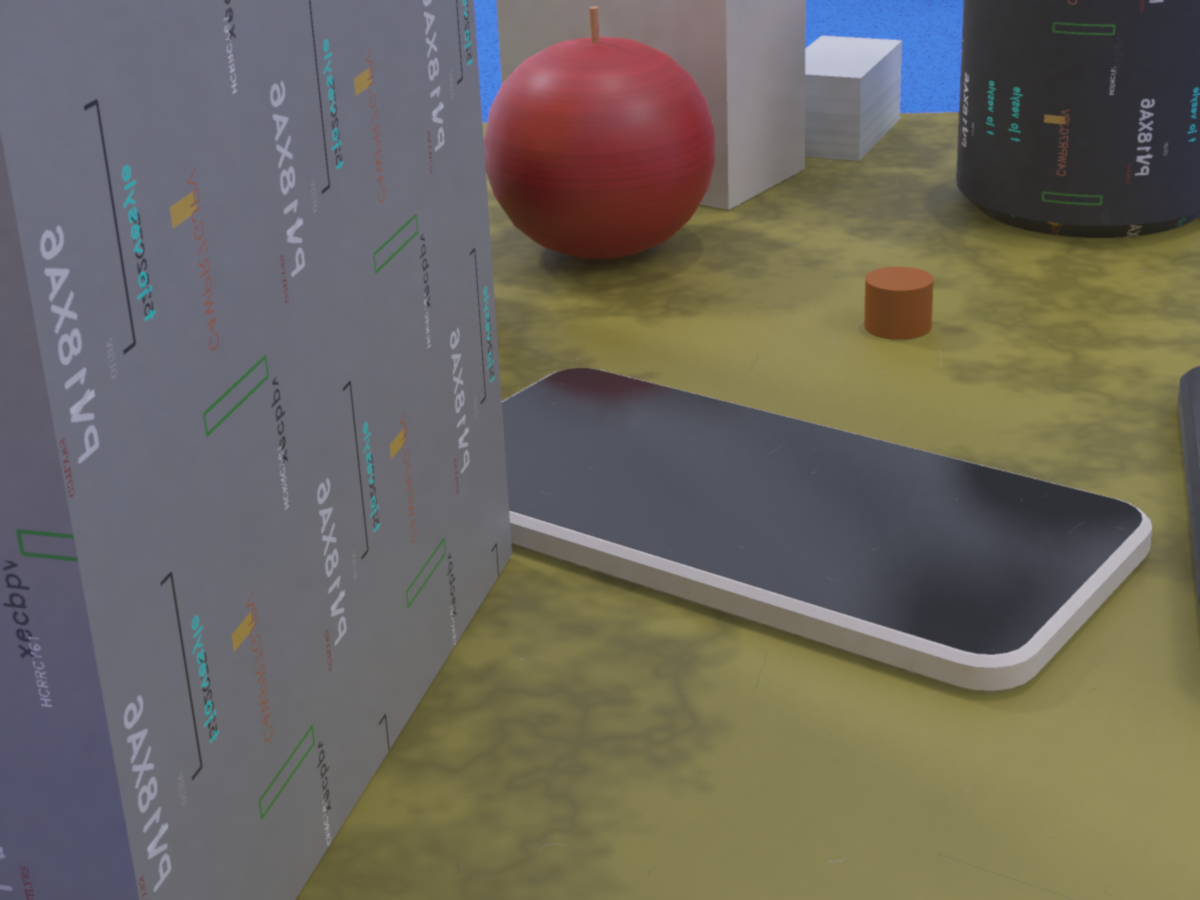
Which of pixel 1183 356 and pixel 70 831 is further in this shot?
pixel 1183 356

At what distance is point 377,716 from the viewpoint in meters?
0.340

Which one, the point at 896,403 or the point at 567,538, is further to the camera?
the point at 896,403

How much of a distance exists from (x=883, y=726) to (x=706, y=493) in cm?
8.5

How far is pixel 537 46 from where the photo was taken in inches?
24.94

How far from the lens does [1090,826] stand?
1.050 ft

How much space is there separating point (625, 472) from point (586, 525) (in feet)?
0.086

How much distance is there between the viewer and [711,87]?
60.0 centimetres

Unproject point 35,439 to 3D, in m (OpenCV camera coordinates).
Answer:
(-0.067, -0.001, 0.229)

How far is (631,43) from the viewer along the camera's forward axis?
56.1 cm

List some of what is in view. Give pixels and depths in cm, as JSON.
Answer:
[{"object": "phone", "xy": [813, 527], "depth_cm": 40.2}]

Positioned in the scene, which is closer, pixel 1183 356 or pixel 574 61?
pixel 1183 356

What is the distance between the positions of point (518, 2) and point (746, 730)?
34.9cm

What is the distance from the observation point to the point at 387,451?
0.335 m

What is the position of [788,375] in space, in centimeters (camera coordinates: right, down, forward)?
(4.9, -1.9, 49.4)

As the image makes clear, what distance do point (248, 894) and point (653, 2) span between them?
37.9 cm

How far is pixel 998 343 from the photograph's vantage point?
0.508 meters

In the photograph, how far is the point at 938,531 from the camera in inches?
15.66
